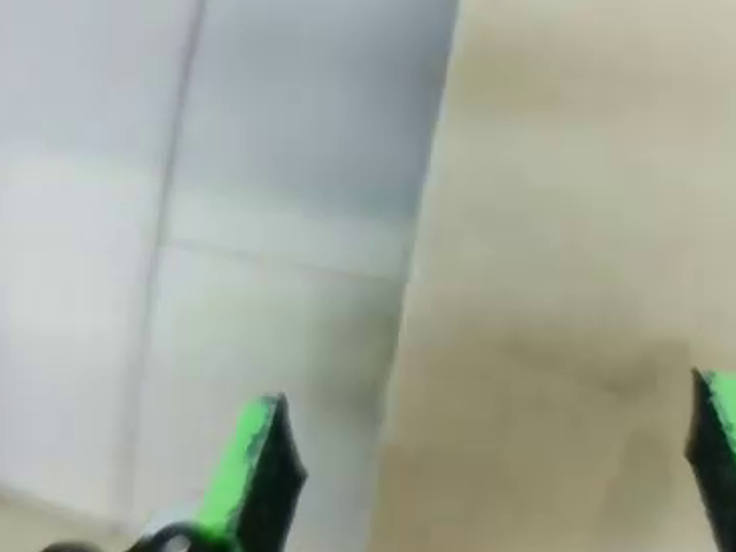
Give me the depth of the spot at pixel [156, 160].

roughly 0.271m

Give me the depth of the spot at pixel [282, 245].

roughly 0.267m

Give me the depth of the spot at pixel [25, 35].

roughly 0.277m

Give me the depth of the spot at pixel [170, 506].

roughly 0.286m

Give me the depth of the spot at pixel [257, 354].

roughly 0.273m

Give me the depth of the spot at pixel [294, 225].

roughly 0.266m

